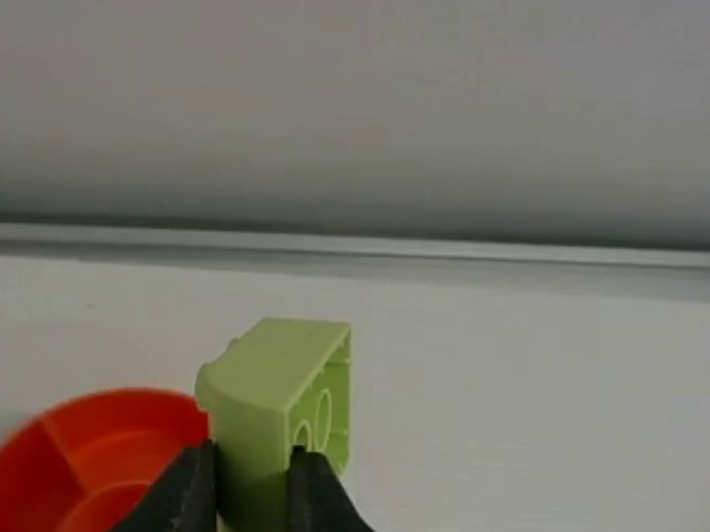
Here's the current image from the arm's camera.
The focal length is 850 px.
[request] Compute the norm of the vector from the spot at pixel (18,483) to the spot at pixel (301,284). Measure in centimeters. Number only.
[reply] 19.6
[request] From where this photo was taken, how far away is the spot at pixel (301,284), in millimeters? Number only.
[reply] 477
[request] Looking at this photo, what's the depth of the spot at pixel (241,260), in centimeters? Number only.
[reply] 48.1
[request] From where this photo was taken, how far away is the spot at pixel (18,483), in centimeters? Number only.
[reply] 33.5
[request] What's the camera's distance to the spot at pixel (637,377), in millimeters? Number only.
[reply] 499
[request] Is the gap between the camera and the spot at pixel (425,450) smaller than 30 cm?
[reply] No
